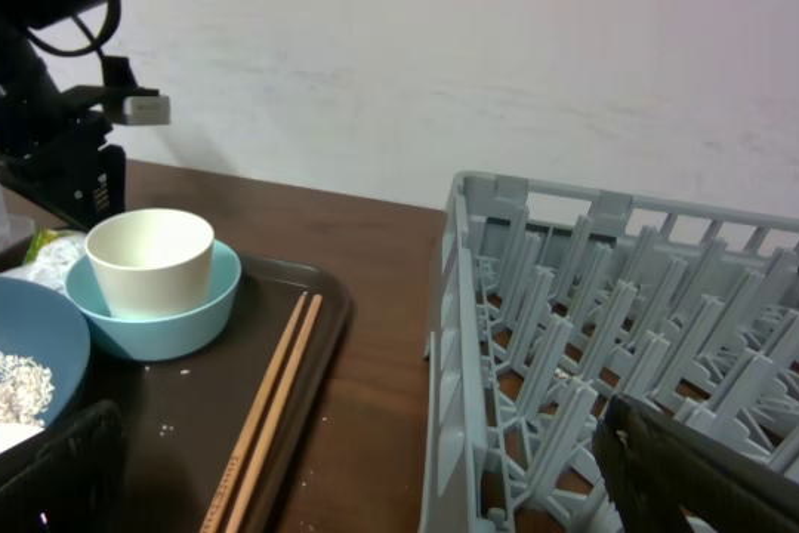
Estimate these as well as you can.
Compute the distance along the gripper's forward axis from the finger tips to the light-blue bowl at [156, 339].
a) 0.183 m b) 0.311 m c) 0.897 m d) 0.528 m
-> a
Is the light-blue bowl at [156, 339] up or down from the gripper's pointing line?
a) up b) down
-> b
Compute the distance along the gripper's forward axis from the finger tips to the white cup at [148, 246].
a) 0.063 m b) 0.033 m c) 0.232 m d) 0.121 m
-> c
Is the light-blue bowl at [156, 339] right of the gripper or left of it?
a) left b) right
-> a
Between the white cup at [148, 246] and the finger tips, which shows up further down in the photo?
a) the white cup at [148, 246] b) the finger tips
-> b
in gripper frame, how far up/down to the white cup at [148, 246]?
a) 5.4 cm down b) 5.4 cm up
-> a
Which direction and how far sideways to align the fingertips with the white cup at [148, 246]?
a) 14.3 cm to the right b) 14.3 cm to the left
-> b
